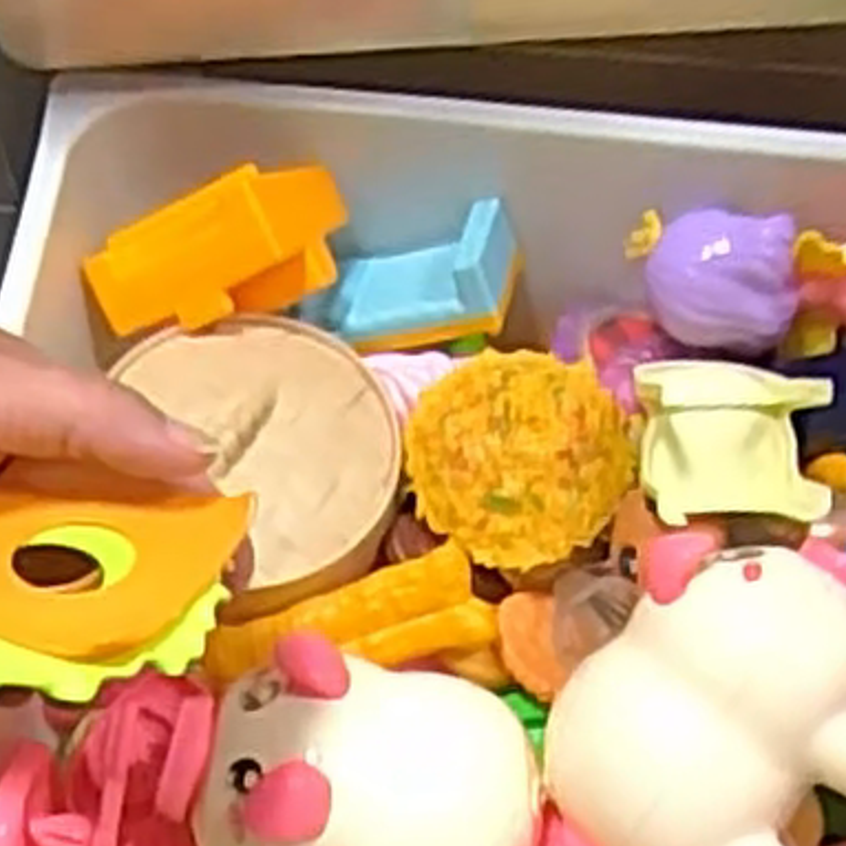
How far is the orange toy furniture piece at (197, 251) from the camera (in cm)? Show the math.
Edges: (95, 313), (343, 201)
True size ≈ 8.5 cm
Apparent size = sqrt((343 - 95)^2 + (313 - 201)^2) = 272 px
Focal length ≈ 1550 px
Distance = focal length * true size / apparent size = 1550 * 8.5 / 272 = 48.4 cm
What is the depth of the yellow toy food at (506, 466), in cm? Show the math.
Edges: (405, 466), (636, 466)
True size ≈ 7.1 cm
Apparent size = 636 - 405 = 231 px
Distance = focal length * true size / apparent size = 1550 * 7.1 / 231 = 47.6 cm
